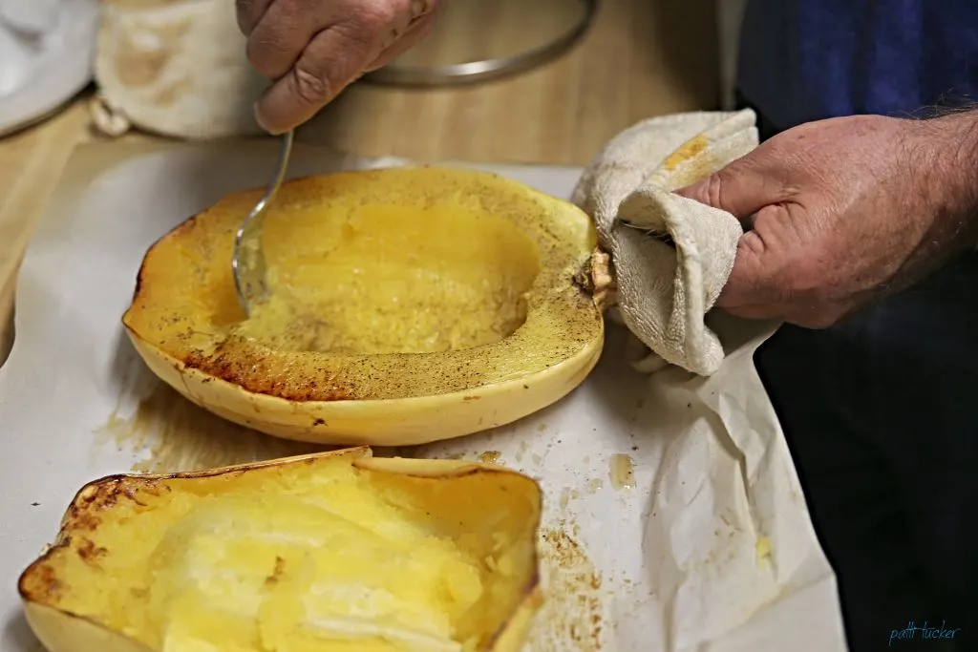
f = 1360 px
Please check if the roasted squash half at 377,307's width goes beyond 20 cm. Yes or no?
No.

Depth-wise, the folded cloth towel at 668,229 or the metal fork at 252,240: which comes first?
The folded cloth towel.

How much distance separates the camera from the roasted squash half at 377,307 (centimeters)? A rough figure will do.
Around 69 cm.

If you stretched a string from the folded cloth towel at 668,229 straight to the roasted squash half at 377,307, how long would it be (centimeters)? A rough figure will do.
Around 17 cm.

